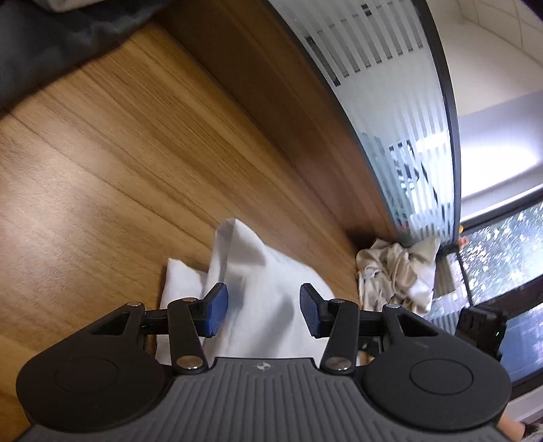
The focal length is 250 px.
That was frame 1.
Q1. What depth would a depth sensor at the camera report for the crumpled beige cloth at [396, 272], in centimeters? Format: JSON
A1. {"answer_cm": 63.6}

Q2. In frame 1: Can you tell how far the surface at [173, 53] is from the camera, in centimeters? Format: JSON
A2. {"answer_cm": 30.4}

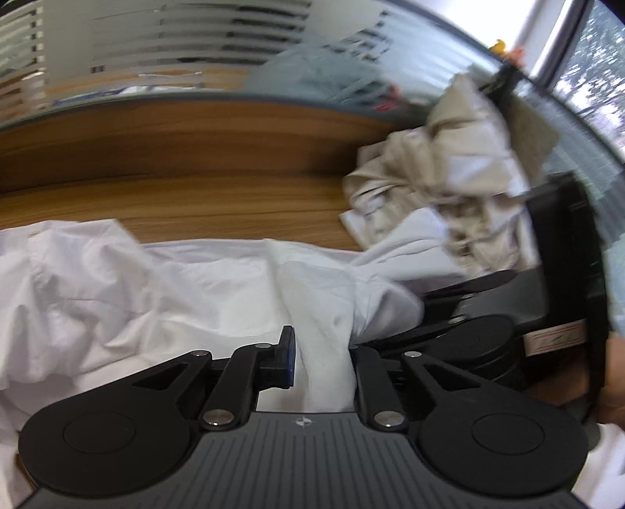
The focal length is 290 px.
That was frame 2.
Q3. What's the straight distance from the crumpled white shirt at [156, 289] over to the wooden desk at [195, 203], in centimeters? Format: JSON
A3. {"answer_cm": 18.0}

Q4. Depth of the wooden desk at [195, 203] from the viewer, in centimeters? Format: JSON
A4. {"answer_cm": 42.1}

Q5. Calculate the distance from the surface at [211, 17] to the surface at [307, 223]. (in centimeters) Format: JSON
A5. {"answer_cm": 34.3}

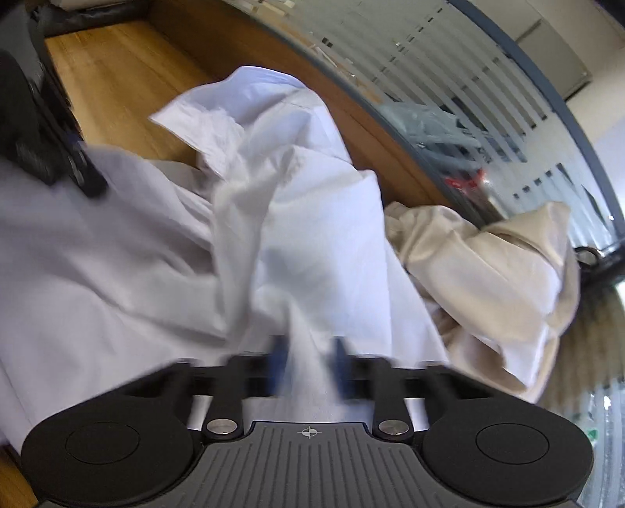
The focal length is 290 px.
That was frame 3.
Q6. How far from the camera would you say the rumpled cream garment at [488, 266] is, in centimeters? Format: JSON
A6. {"answer_cm": 26.6}

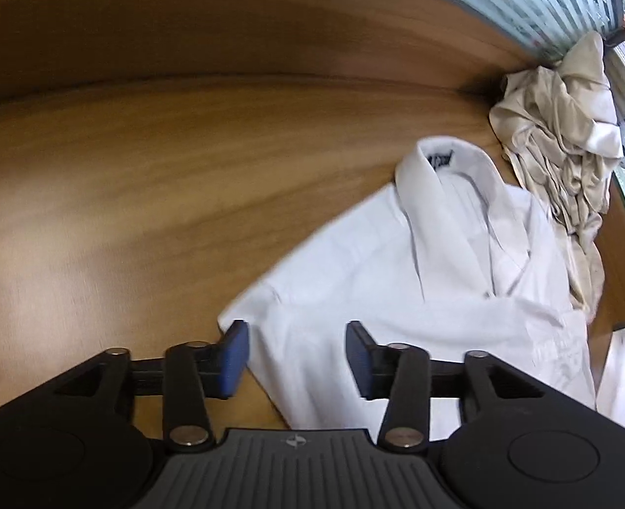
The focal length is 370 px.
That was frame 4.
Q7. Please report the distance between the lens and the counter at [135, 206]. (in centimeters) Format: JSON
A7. {"answer_cm": 19.4}

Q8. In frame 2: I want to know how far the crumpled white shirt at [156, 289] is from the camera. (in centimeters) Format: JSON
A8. {"answer_cm": 28.5}

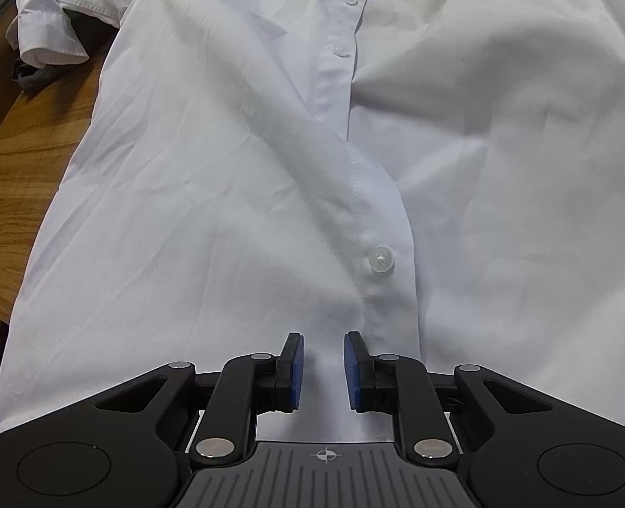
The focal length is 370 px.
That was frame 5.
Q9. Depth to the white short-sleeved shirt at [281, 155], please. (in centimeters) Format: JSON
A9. {"answer_cm": 19.5}

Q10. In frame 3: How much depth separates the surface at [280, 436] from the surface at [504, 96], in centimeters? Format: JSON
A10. {"answer_cm": 125.4}

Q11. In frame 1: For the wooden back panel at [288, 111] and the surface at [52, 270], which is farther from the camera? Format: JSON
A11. {"answer": "wooden back panel at [288, 111]"}

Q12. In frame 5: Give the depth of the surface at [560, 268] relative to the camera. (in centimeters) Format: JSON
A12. {"answer_cm": 15.0}

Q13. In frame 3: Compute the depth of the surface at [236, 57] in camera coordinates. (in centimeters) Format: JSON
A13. {"answer_cm": 42.5}

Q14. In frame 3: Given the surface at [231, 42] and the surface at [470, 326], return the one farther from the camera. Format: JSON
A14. {"answer": "surface at [231, 42]"}

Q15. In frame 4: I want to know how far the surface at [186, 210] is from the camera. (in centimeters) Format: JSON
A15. {"answer_cm": 21.1}

